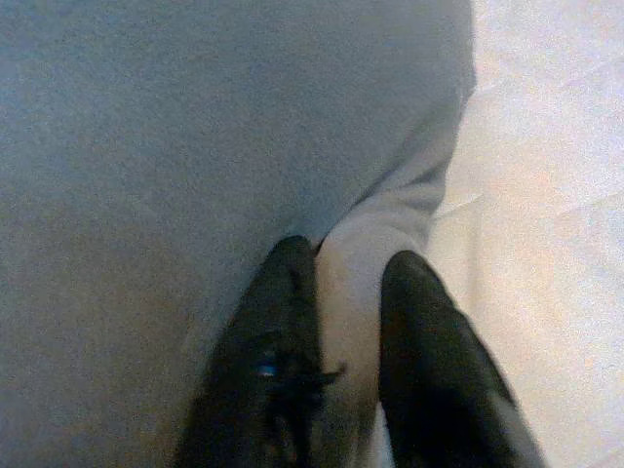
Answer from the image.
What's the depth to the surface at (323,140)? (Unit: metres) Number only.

0.101

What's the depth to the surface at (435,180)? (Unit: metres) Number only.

0.133

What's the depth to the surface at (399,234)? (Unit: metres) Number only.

0.102

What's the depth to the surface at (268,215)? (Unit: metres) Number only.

0.093

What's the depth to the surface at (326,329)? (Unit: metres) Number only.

0.080

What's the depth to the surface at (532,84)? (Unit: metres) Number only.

0.302

